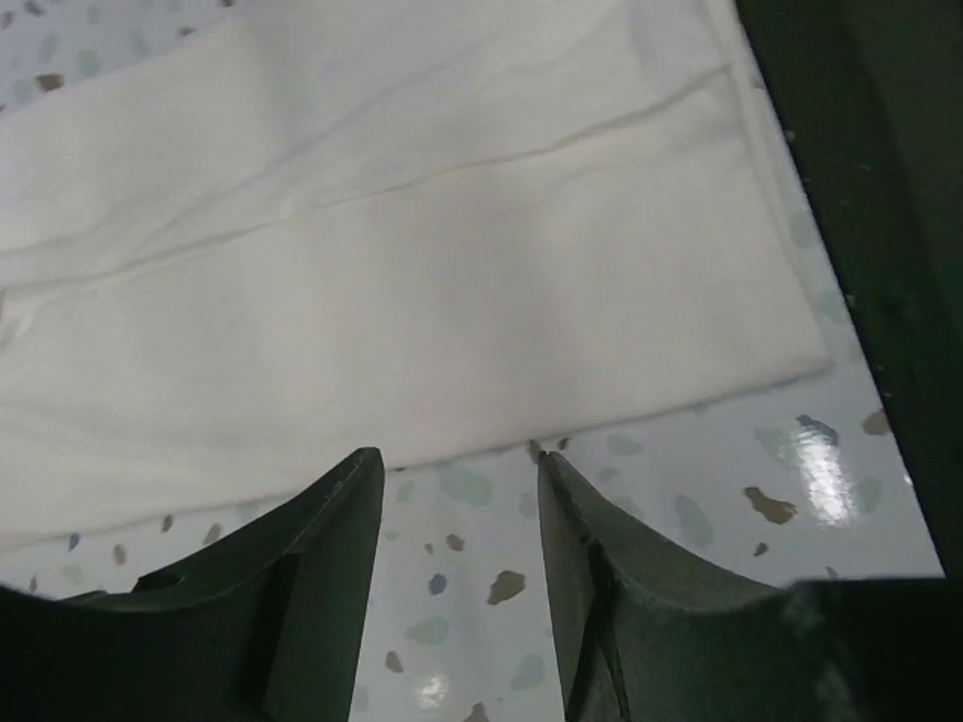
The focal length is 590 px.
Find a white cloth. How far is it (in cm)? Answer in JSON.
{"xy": [596, 279], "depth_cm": 24.2}
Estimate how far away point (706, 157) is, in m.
0.232
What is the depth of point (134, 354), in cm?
30.8
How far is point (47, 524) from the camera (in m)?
0.321
